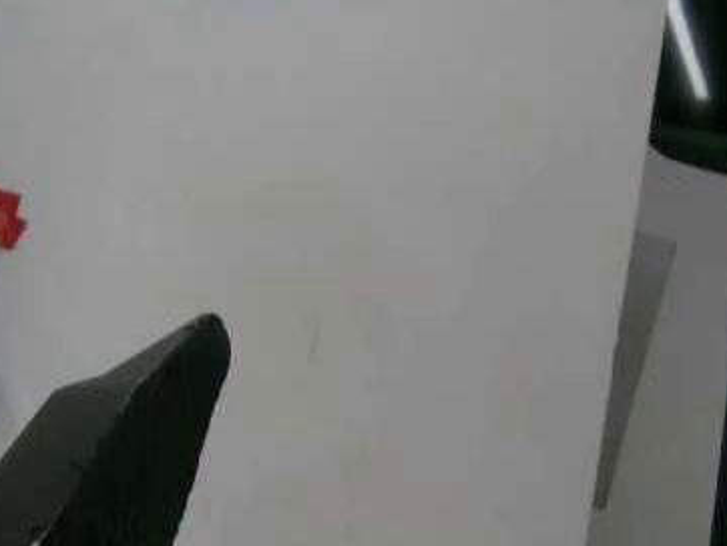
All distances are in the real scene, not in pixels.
What's the distance between the spot at (525,161) and the spot at (519,159)?

Roughly 0.2 inches in a straight line.

Please tell me the depth of the spot at (593,199) as seen from the camera.

Maybe 21.9 inches.

The spot at (519,25) — depth?

I'd say 23.2 inches.

